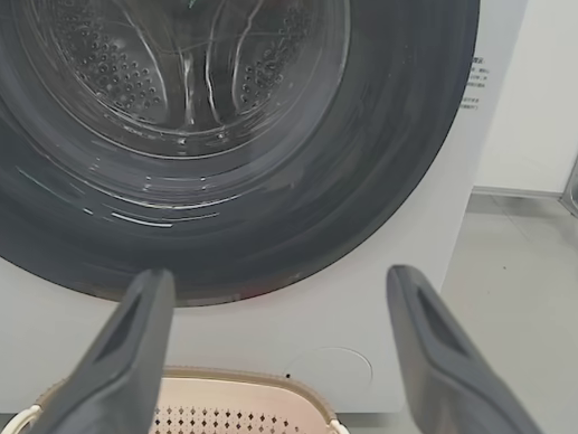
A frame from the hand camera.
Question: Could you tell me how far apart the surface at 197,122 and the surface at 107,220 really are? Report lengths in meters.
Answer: Best guess: 0.118 m.

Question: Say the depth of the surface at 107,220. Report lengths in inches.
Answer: Looks like 18.6 in.

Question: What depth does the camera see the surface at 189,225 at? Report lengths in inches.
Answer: 19.0 in, roughly.

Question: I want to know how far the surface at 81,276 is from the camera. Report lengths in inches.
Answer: It's 19.3 in away.

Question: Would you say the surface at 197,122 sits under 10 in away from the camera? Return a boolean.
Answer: False

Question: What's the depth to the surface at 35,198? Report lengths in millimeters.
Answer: It's roughly 454 mm from the lens.

